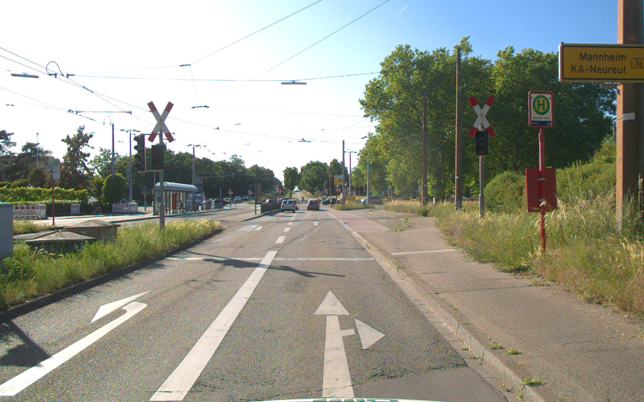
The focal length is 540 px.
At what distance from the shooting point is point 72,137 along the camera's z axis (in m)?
69.0

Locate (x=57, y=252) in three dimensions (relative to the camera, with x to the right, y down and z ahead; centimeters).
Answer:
(-483, 94, 969)

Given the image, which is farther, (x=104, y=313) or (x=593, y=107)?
(x=593, y=107)

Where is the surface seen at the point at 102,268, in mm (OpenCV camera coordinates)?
(-4263, 1282, 10263)

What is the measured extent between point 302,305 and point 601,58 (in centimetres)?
629

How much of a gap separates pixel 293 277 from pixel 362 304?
9.17ft

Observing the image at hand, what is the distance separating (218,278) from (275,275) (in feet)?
3.78

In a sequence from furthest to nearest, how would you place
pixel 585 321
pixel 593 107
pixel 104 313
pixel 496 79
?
pixel 593 107 > pixel 496 79 > pixel 104 313 > pixel 585 321

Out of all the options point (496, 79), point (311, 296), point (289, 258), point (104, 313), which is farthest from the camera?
point (496, 79)

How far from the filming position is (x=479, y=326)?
5961 mm

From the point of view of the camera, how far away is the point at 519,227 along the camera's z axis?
10.9 meters

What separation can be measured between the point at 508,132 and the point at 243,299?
5161 centimetres

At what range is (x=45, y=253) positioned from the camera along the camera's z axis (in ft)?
37.1

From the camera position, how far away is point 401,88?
5271 cm

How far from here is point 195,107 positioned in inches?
980

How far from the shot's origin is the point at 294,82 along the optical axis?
3441cm

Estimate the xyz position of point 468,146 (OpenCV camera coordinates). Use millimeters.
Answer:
(14210, -4956, 54598)

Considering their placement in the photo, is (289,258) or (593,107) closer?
(289,258)

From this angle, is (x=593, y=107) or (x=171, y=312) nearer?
(x=171, y=312)

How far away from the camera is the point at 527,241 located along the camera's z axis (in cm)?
983

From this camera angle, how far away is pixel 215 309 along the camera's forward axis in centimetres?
738

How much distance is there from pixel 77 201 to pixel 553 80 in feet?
182

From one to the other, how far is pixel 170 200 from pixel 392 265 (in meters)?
46.0
